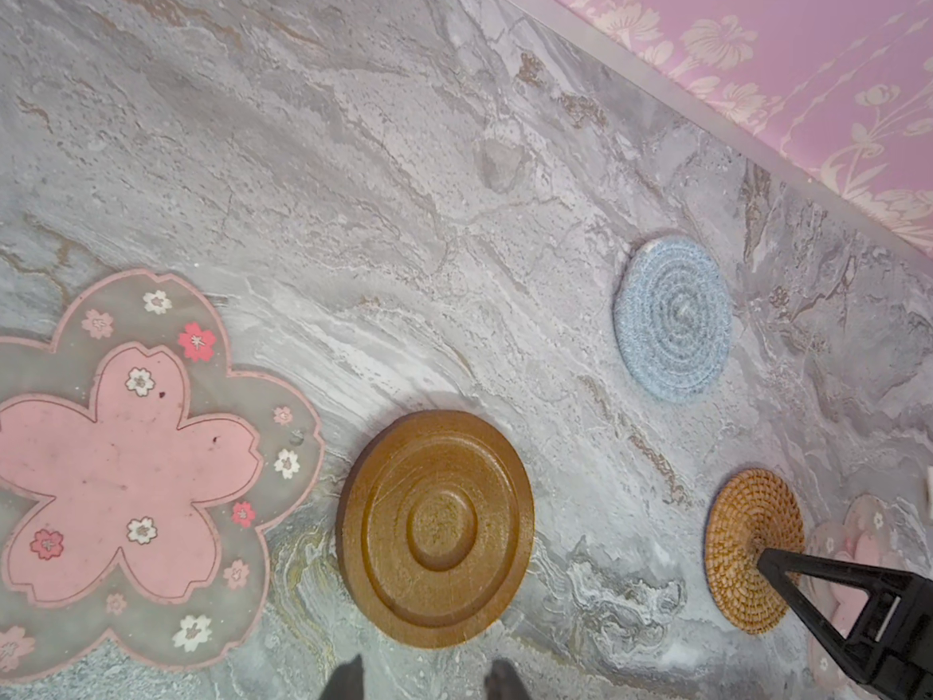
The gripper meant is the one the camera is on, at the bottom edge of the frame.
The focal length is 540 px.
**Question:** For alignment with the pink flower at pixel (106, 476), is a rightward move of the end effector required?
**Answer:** No

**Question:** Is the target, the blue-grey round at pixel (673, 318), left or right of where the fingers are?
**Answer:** I'm going with right.

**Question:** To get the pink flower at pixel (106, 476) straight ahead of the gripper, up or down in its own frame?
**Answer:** You'd move down.

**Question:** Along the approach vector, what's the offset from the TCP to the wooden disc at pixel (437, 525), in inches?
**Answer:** That'd be 6.0 in.

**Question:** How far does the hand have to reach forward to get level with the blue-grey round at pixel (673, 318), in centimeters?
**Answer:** 27.3 cm from the fingertips.

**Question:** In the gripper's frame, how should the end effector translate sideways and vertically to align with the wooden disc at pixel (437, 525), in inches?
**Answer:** Go 0.3 in right and 3.8 in down.

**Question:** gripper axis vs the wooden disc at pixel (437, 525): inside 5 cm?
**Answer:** No

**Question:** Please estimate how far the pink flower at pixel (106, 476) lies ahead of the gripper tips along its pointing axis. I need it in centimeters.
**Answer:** 11.7 cm.

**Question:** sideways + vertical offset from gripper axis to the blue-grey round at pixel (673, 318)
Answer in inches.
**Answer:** Move 6.6 in right and 1.4 in down.

